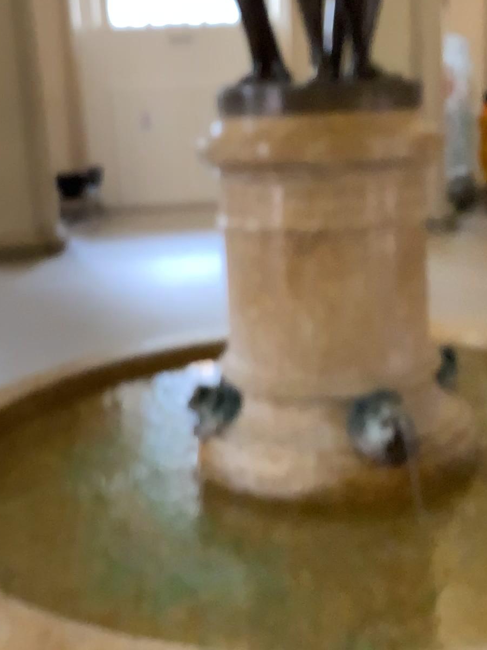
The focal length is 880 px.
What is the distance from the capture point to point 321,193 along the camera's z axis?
170cm

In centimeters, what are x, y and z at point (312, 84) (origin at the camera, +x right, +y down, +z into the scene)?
(14, -48, 174)

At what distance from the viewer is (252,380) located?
1852mm

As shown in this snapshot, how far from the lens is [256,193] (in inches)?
68.4

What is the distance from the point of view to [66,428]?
2368mm

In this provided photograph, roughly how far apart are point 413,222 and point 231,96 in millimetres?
454

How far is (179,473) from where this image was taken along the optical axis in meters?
2.08

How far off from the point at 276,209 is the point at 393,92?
0.33 metres

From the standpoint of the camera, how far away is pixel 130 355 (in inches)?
109

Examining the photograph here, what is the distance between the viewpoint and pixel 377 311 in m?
1.77

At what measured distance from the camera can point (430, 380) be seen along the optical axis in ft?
6.54

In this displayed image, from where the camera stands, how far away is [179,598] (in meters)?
1.64

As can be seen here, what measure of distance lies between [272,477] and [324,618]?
0.32m

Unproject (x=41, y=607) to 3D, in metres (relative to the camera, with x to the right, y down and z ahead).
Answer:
(-0.32, 0.45, 1.45)

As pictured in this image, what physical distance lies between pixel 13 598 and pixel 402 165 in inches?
40.7

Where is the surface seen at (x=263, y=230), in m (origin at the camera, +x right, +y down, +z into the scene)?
(0.04, -0.19, 1.75)
